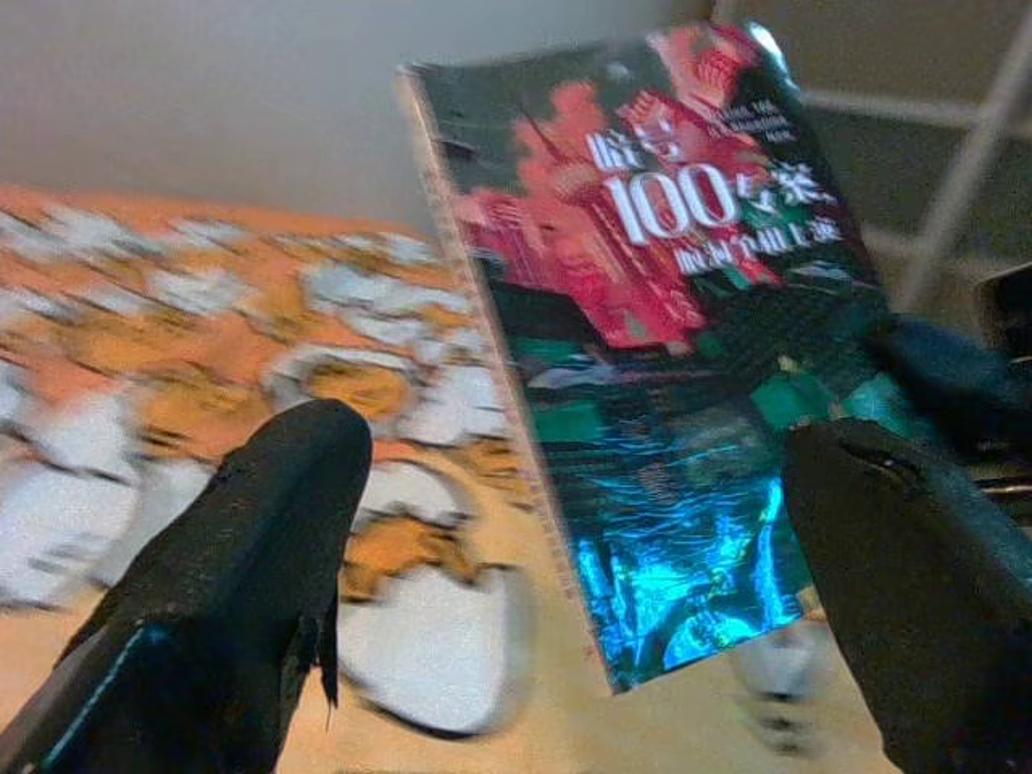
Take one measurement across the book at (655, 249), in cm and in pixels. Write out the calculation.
Real span ≈ 19.6 cm
Endpoints: (584, 48), (789, 622)
Span in pixels = sqrt((789 - 584)^2 + (622 - 48)^2) = 610 px
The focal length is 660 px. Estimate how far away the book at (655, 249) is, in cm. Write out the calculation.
Distance = focal length * real span / span in pixels = 660 * 19.6 / 610 = 21.2 cm
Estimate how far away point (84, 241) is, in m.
0.876
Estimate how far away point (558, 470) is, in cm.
18.9
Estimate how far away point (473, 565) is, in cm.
43.6
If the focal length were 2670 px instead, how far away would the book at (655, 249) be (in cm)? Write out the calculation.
Distance = focal length * real span / span in pixels = 2670 * 19.6 / 610 = 85.8 cm
